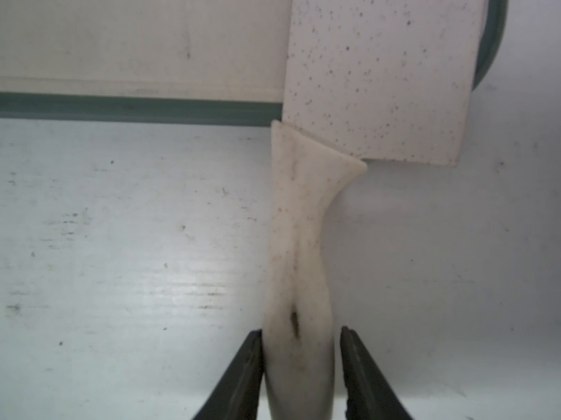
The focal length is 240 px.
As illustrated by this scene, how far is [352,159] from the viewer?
8.5 centimetres

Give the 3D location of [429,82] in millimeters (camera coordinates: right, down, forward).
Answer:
(54, -43, 81)

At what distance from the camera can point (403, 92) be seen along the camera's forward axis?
0.269 feet

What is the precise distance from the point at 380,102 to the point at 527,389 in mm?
141

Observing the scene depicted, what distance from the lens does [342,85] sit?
0.272ft

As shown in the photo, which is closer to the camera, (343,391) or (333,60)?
(333,60)

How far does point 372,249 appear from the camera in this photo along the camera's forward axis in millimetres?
98

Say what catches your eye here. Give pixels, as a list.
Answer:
- knife (309,174)

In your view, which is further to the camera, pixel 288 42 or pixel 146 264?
pixel 146 264

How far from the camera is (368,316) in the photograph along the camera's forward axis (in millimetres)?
102

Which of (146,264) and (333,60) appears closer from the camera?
(333,60)

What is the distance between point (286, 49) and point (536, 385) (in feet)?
0.585

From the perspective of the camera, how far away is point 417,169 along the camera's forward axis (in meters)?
0.094

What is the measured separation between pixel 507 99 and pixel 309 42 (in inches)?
3.26

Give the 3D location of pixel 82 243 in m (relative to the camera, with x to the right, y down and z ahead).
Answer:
(-0.080, 0.013, 0.102)

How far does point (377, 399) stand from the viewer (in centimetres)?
6.1

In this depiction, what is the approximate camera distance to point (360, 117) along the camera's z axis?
84 mm

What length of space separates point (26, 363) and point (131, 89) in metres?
0.117
